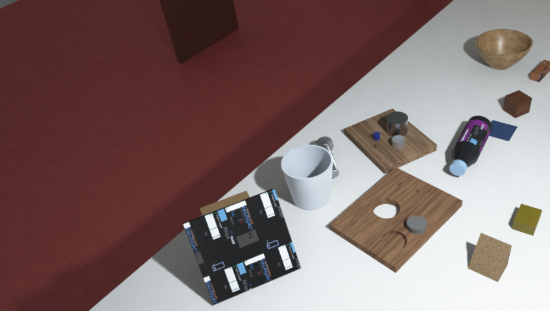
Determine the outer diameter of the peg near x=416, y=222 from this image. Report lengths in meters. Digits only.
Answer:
0.034
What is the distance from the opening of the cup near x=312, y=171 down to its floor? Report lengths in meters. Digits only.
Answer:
0.092
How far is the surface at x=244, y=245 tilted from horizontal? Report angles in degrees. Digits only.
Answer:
59
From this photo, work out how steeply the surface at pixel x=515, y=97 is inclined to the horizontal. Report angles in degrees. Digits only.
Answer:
1
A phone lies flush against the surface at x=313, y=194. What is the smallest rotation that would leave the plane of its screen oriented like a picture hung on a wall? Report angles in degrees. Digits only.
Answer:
7
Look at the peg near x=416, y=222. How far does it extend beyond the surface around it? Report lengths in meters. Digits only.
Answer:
0.012
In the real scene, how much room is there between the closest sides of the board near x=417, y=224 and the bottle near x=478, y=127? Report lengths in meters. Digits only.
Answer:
0.051
